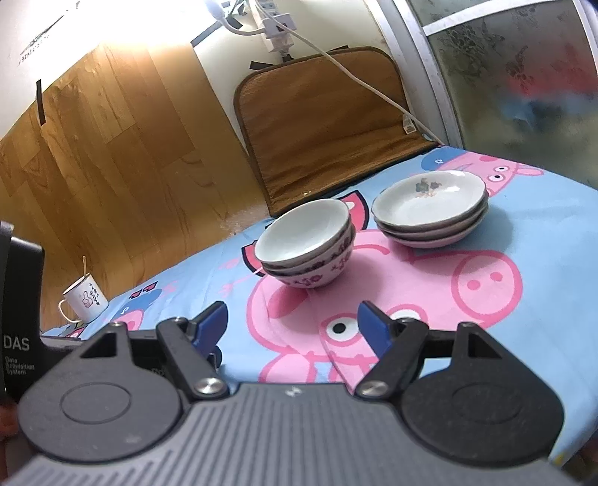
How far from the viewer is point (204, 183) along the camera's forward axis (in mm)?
571

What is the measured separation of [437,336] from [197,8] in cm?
67.5

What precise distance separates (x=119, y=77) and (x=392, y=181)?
0.587 metres

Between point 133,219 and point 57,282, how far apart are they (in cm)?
34.3

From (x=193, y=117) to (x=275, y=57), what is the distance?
214 mm

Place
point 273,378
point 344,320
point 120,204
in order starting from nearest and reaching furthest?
point 273,378 < point 344,320 < point 120,204

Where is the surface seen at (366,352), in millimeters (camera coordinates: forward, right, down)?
(174, 51, 76)

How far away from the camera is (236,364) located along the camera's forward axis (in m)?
0.212

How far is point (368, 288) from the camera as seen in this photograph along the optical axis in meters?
0.227

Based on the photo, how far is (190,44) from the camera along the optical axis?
44.9cm

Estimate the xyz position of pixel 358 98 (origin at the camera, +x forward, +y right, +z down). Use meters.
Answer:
(0.532, 0.142, -0.304)

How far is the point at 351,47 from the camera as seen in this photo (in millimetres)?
510

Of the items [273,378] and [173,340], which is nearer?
[173,340]

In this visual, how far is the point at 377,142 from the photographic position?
569 millimetres

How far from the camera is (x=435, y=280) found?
199mm

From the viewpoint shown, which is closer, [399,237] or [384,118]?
[399,237]

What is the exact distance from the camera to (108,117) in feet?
1.539

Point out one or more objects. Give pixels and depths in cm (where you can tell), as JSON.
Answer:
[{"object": "white enamel mug", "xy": [84, 299], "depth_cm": 46.9}, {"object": "brown cushion", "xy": [325, 123], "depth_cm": 54.2}, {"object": "white cable", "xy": [374, 90]}, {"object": "frosted glass door", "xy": [523, 82]}]
